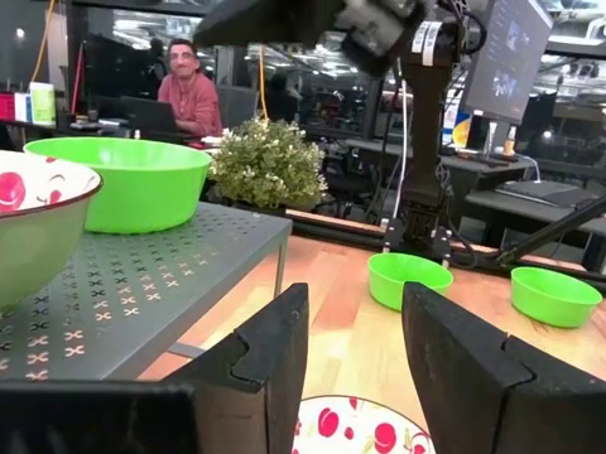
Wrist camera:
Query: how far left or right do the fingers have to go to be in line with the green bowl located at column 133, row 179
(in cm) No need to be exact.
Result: Left: 13 centimeters.
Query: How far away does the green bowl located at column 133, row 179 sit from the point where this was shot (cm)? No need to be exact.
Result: Roughly 27 centimeters.
